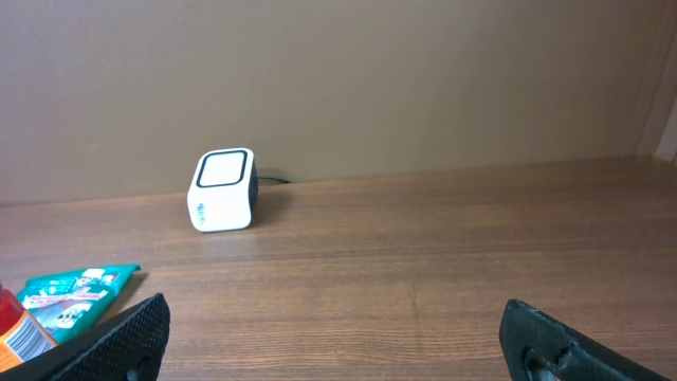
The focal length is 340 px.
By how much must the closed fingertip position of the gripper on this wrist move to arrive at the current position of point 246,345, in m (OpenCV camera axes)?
(-0.082, 0.110, 0.222)

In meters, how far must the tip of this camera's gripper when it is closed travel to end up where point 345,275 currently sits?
0.305

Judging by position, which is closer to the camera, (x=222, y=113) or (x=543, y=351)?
(x=543, y=351)

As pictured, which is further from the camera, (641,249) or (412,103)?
(412,103)

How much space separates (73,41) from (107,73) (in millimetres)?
63

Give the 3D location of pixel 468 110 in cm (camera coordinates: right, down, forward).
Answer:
(22.6, -13.4, 58.3)

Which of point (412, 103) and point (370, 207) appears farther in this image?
point (412, 103)

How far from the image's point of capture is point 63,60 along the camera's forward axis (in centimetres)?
55.2

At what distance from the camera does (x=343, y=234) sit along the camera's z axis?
472 mm

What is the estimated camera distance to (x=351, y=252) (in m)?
0.432

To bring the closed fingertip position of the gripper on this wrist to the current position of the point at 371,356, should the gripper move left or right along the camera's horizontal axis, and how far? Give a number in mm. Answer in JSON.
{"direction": "right", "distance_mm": 32}

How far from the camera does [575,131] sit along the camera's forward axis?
59.8 centimetres

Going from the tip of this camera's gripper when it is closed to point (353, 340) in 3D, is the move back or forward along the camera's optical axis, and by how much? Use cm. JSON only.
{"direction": "forward", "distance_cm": 21.6}

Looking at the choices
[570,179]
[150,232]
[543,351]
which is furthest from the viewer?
[570,179]

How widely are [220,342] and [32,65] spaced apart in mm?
569

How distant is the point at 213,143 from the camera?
612 mm

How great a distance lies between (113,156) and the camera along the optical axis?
62.4 centimetres

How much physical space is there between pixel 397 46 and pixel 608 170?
41.4 centimetres

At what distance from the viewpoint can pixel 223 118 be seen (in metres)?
0.591

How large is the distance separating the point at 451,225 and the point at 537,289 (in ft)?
0.460

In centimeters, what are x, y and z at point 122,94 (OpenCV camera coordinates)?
(-36.0, -16.0, 57.5)

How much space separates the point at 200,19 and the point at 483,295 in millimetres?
542

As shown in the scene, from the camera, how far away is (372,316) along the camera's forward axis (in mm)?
334

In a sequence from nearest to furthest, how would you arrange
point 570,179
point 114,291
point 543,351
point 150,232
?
point 543,351, point 114,291, point 150,232, point 570,179

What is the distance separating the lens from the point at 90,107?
585mm

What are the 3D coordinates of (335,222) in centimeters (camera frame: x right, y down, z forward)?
(0.1, 4.8, 50.0)

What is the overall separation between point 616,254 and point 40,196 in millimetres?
936
